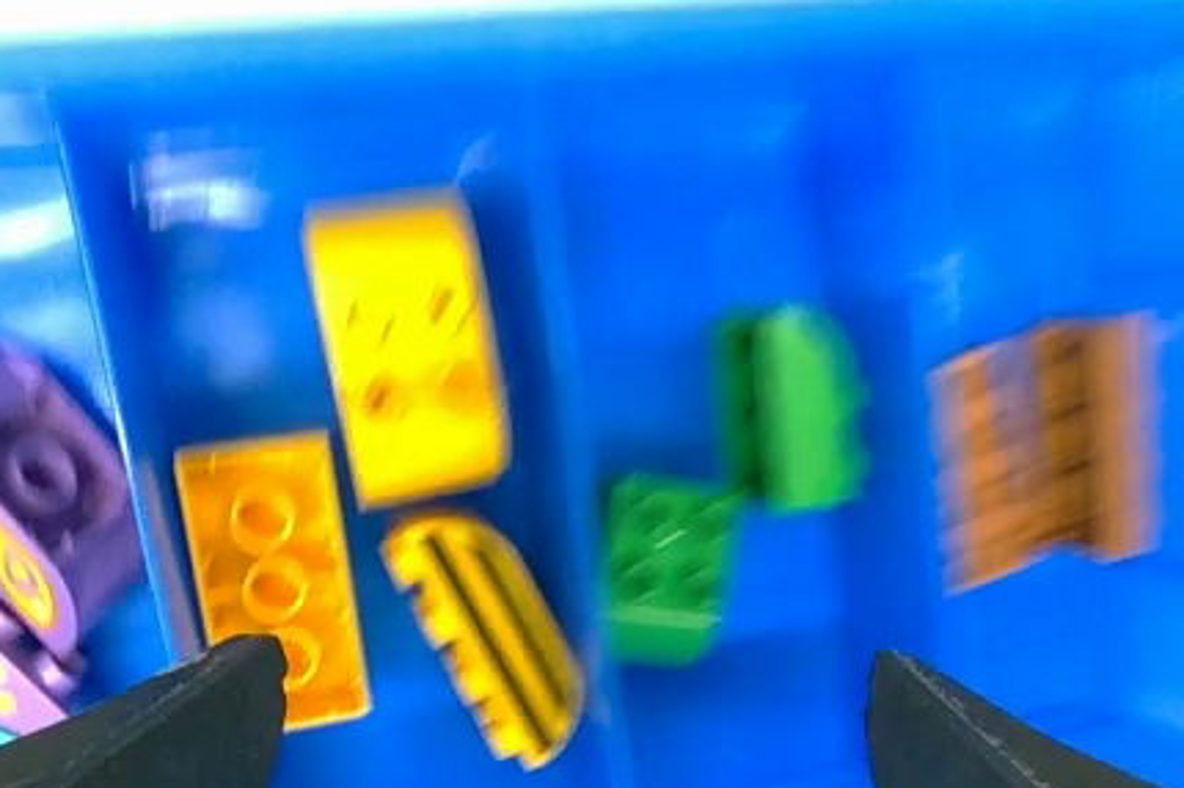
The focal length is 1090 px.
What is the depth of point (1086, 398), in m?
0.297
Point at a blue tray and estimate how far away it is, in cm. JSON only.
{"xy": [896, 128], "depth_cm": 24.2}
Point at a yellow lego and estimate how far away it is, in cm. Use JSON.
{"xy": [260, 497], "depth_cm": 24.0}
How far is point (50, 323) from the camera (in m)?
0.241
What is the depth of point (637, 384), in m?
0.282
